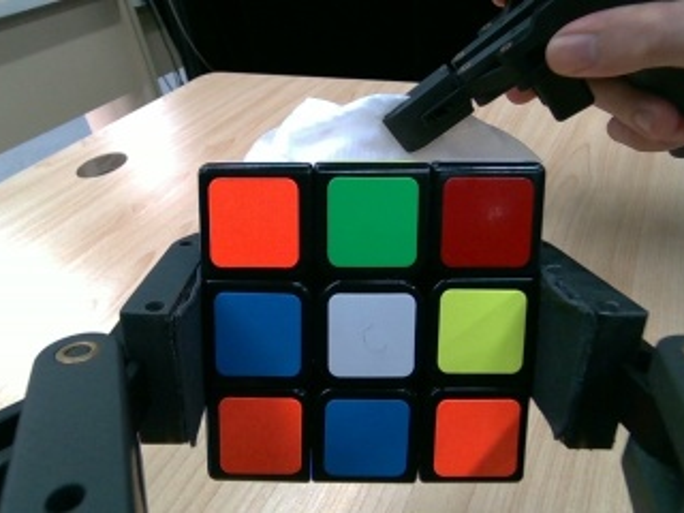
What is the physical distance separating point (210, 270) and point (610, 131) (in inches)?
9.60

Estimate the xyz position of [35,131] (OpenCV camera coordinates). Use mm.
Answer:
(-1005, -410, 1444)

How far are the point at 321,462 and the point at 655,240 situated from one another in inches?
10.09

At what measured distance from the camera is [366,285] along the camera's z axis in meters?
0.082

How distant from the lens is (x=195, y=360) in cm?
7.8

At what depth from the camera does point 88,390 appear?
0.195 ft

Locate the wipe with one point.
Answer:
(338, 127)

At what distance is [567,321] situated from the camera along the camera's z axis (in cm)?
7.4

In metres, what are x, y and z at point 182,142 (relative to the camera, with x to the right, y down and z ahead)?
(-0.157, -0.112, 0.446)

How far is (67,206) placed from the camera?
37.2 cm

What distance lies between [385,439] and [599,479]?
12.7cm

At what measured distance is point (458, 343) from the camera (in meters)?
0.084

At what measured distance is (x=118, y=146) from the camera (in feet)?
1.506

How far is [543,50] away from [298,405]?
196 millimetres

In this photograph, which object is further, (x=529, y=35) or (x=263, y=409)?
(x=529, y=35)

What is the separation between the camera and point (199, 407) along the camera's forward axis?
0.079 meters

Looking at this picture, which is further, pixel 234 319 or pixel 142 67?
pixel 142 67
